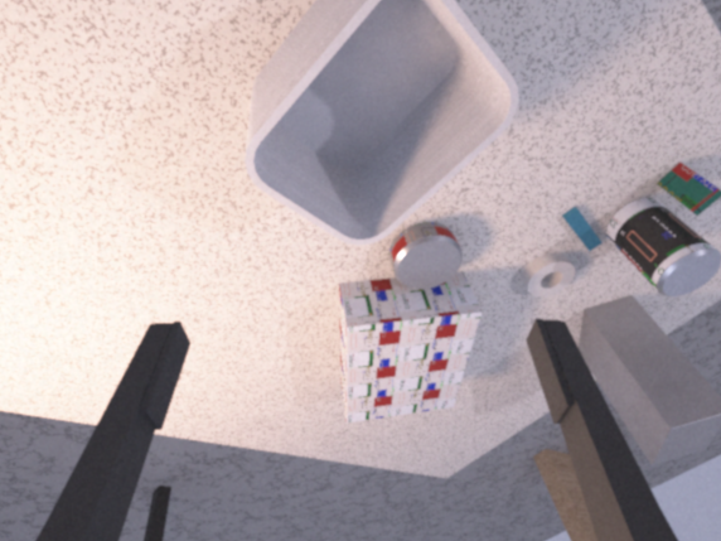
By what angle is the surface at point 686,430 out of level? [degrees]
Approx. 1°

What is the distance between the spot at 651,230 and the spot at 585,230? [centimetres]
Approx. 7.3 centimeters

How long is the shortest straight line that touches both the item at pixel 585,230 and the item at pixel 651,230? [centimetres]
Approx. 1.0 centimeters

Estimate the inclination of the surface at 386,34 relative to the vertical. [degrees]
Approx. 90°

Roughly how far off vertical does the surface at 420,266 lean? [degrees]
Approx. 90°

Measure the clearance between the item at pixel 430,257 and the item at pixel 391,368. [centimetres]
Approx. 0.5 centimeters

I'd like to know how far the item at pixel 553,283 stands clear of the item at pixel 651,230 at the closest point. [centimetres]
Approx. 5.7 centimeters

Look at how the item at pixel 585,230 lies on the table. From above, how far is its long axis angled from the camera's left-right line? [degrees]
Approx. 47°

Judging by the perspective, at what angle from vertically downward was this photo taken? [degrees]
Approx. 44°

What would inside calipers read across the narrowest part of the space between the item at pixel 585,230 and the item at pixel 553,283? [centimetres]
Approx. 2.8 centimeters

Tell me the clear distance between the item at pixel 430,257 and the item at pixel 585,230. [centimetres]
Approx. 14.0 centimeters

